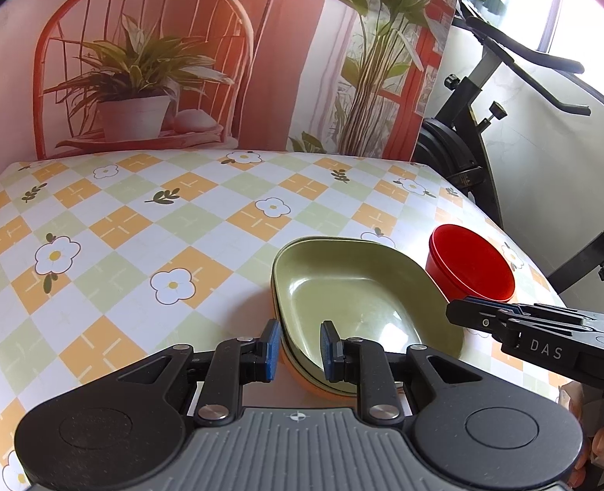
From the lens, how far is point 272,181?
41.5 cm

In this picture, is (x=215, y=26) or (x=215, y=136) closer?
(x=215, y=26)

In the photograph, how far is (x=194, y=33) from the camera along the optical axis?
384 mm

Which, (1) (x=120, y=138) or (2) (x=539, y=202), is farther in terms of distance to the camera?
(2) (x=539, y=202)

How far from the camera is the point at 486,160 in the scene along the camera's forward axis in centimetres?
70.8

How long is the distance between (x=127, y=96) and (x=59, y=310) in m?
0.416

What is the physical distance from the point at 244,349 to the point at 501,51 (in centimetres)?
91.7

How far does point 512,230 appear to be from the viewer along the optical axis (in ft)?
2.970

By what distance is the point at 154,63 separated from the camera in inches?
15.46

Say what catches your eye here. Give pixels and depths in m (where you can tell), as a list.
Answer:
- exercise bike (477, 126): 0.699 m
- orange plate (315, 389)
- checkered tablecloth (148, 228): 0.286 m

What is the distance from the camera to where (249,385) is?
0.634 ft

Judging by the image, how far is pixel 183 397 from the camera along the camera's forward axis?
0.244 feet

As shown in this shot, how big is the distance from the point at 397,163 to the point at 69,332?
647 millimetres

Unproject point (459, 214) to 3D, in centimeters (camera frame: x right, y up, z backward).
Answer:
(30.1, 6.2, -49.6)

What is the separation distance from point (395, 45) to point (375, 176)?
1.222 ft

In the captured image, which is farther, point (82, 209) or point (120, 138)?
point (120, 138)

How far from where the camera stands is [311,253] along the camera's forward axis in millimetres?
235

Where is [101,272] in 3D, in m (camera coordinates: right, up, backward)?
(-0.191, -0.023, -0.228)
